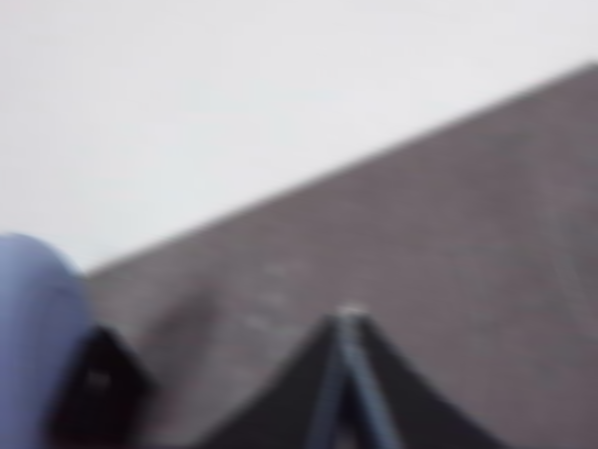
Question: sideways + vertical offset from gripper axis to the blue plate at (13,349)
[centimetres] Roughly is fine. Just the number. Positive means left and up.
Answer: [22, -16]

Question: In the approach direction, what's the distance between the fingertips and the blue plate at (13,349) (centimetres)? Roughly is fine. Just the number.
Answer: 23

